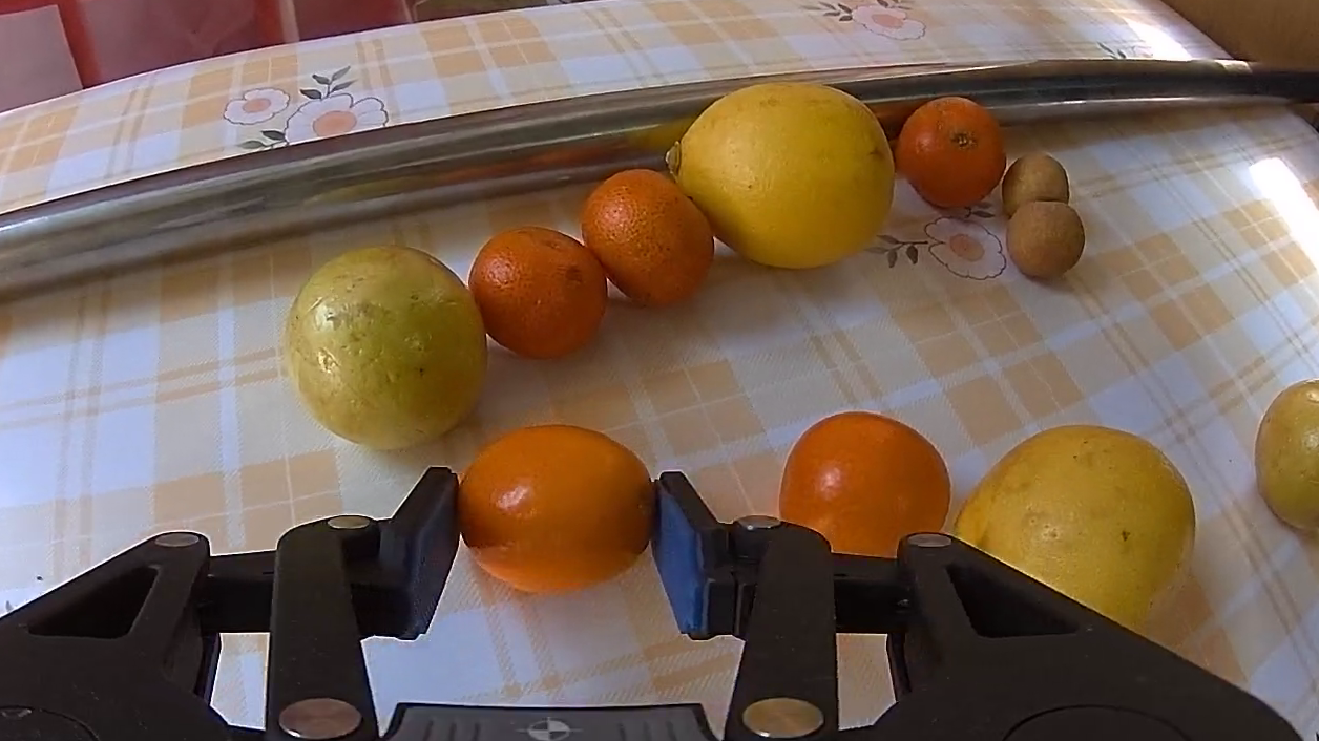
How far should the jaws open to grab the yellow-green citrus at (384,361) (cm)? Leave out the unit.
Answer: 4.7
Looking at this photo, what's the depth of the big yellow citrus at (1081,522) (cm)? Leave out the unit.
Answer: 12.1
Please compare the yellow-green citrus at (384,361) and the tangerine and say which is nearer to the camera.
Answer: yellow-green citrus
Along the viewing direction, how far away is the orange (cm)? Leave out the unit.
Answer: 13.7
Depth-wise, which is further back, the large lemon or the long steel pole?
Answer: long steel pole
